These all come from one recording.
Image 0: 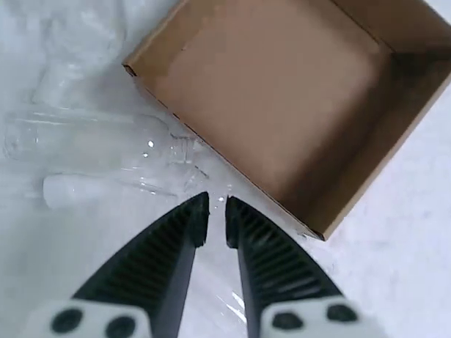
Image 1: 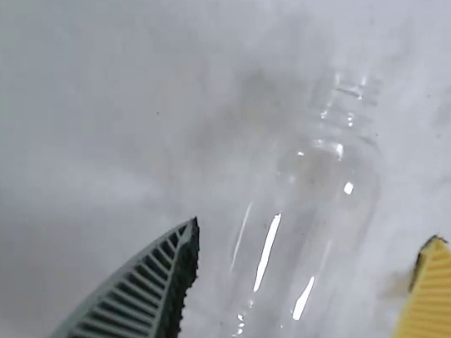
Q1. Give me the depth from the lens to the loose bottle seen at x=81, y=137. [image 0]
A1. 25.0 cm

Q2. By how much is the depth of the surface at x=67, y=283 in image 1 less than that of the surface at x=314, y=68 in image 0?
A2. 12.3 cm

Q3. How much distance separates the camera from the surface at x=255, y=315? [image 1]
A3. 15.1 cm

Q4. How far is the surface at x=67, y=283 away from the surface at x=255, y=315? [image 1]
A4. 7.6 cm

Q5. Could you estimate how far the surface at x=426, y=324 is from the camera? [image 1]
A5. 8.9 cm

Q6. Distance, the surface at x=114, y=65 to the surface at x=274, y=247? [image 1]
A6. 8.9 cm

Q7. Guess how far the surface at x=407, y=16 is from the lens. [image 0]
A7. 24.6 cm

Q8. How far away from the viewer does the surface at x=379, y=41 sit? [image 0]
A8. 28.1 cm

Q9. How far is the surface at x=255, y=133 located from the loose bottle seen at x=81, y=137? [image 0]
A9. 13.2 cm

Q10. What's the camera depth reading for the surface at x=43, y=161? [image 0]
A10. 24.6 cm

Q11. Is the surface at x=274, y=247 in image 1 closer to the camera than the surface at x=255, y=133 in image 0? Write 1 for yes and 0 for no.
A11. 1

